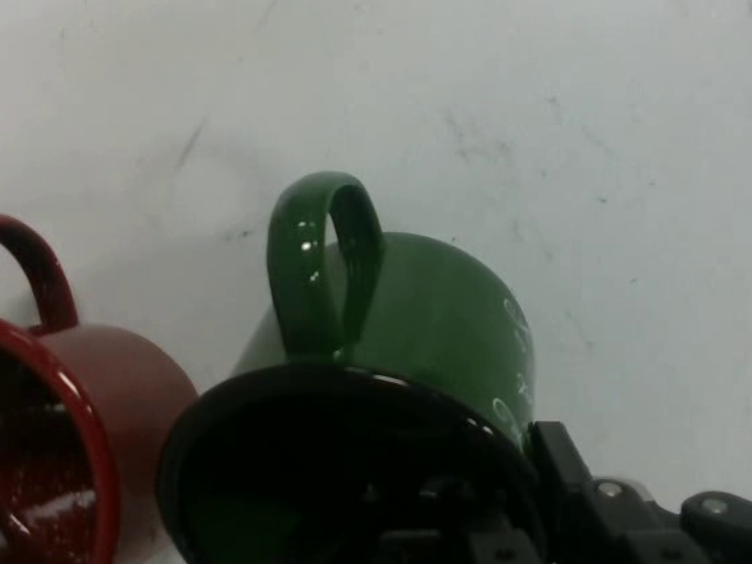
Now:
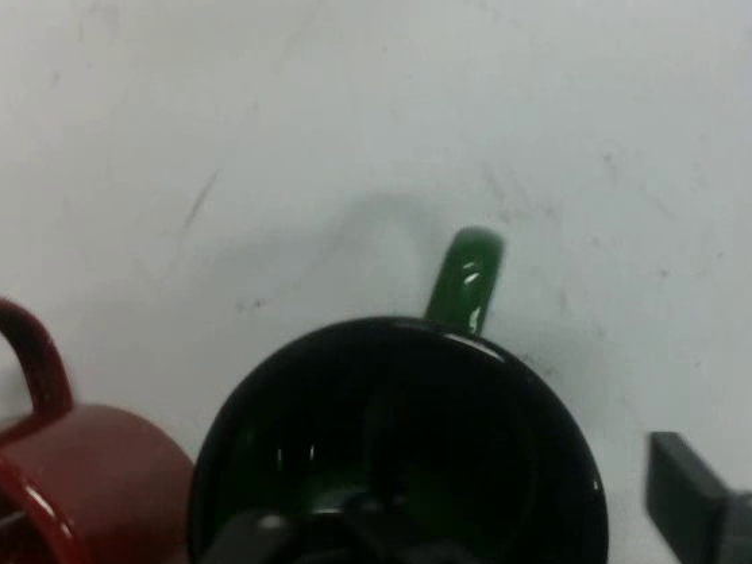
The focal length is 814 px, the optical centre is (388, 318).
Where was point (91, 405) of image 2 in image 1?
[94, 324]
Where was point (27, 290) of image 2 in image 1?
[34, 225]
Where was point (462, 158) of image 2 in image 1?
[425, 101]
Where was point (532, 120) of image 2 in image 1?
[487, 67]
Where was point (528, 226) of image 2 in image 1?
[484, 161]
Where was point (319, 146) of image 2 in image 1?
[298, 92]
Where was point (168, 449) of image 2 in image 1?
[169, 365]
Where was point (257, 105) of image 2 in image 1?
[242, 56]
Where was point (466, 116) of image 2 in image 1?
[428, 64]
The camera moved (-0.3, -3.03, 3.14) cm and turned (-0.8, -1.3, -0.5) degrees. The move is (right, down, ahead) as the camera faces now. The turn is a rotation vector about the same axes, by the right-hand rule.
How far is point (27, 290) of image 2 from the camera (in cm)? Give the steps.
Same point in image 1: (34, 225)
Lens distortion: small
Corrected for the turn = (34, 225) rotated by (0.8, 1.3, 0.5) degrees = (56, 211)
Disparity in y = 211 − 290 = -79 px
Pixels from centre = 211 − 318 = -107 px
Depth = (focal length × move down − pixels from centre × move ahead) / disparity = (814 × (-3.03) − (-107) × 3.14) / (-79) = (-2466.42 − (-335.98)) / (-79) = -2130.44 / (-79) = 27.0 cm
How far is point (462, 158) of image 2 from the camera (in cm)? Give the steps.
Same point in image 1: (425, 101)
Lens distortion: small
Corrected for the turn = (425, 101) rotated by (0.8, 1.3, 0.5) degrees = (446, 89)
Disparity in y = 89 − 158 = -69 px
Pixels from centre = 89 − 318 = -229 px
Depth = (focal length × move down − pixels from centre × move ahead) / disparity = (814 × (-3.03) − (-229) × 3.14) / (-69) = (-2466.42 − (-719.06)) / (-69) = -1747.36 / (-69) = 25.3 cm
